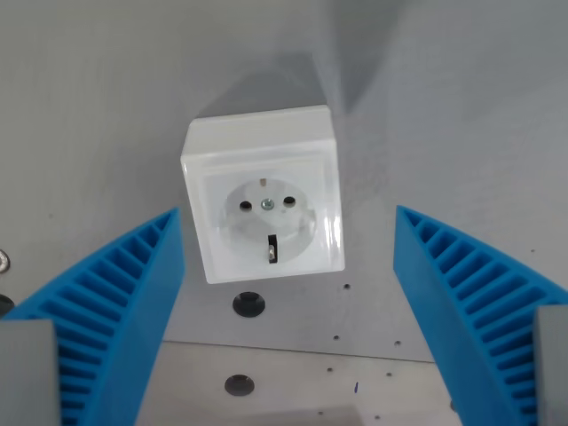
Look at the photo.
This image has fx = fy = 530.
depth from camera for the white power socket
22.6cm.
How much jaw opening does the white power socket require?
6.0cm.
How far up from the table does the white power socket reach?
4.9cm.
